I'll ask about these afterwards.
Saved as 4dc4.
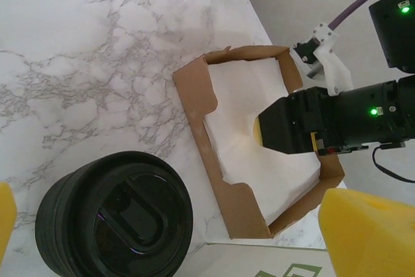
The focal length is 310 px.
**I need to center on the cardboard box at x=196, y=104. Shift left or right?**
right

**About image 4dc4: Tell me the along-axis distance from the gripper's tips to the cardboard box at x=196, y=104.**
237 millimeters

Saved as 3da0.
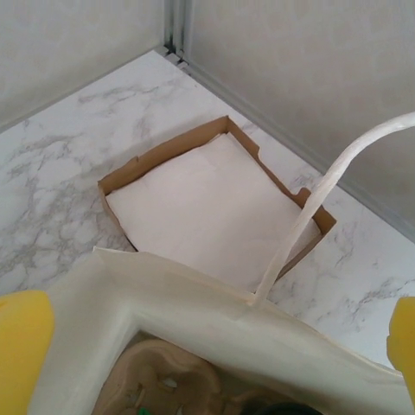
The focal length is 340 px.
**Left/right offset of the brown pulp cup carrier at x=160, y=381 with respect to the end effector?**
left by 63 millimeters

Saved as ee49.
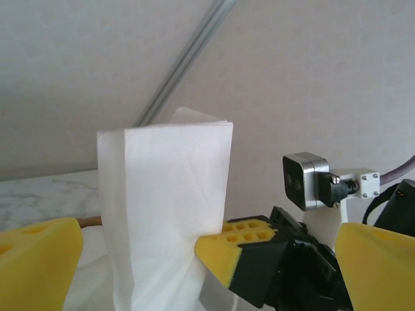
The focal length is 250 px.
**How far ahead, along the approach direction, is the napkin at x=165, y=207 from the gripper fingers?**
56 millimeters

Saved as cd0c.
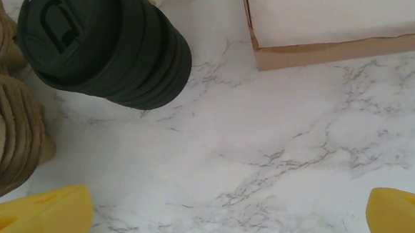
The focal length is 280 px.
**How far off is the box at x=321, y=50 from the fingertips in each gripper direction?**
right by 69 millimeters / up by 12 millimeters / forward by 138 millimeters

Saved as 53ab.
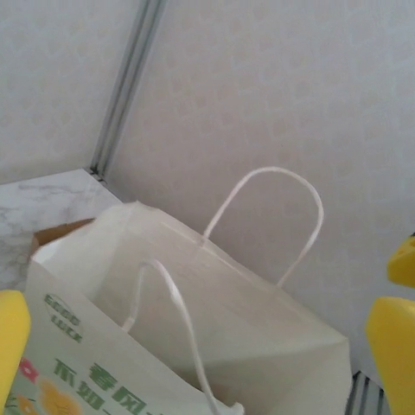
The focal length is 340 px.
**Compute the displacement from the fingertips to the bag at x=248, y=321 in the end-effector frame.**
right by 44 millimeters / down by 164 millimeters / forward by 143 millimeters

